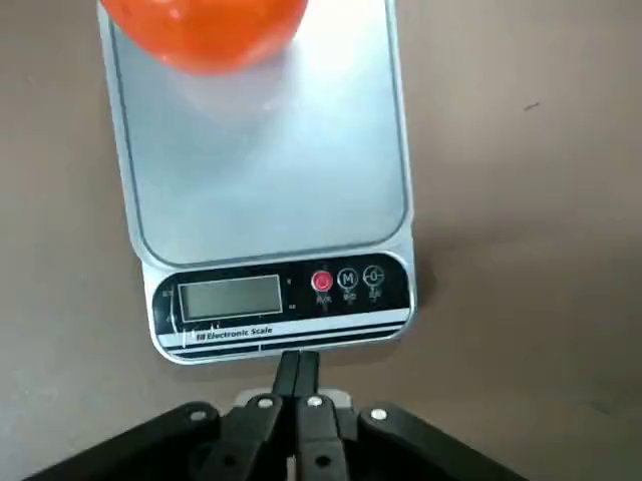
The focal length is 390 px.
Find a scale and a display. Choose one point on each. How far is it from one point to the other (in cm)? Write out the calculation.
Scale: at (263, 200), depth ≈ 19.7 cm
Display: at (230, 299), depth ≈ 21.3 cm
Difference in the image plane ≈ 5.6 cm
Depth difference = 21.3 − 19.7 = 1.6 cm
Distance = √(difference in the image plane² + depth difference²) = √(5.6² + 1.6²) = 5.8 cm
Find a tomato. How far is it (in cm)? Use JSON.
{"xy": [216, 21], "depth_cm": 13.5}
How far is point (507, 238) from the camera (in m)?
0.246
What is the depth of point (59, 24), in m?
0.217
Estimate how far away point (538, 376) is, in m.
0.253
